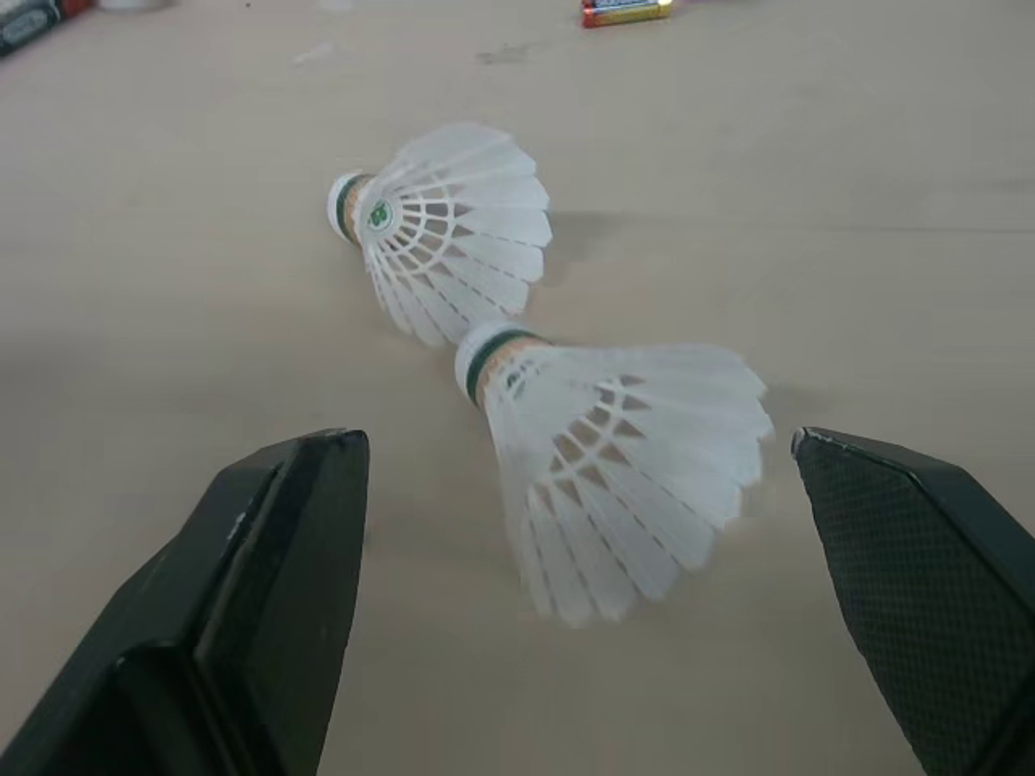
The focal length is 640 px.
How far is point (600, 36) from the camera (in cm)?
34.3
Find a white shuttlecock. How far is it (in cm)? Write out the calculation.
Location: (450, 227)
Edges: (371, 274), (542, 189)
Span in the image = √((542 - 371)² + (274 - 189)²) = 191 px
Physical span ≈ 6.5 cm
Depth = focal length · physical span / span in the image = 640 · 6.5 / 191 = 21.8 cm
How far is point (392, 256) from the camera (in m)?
0.21
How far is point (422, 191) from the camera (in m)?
0.21
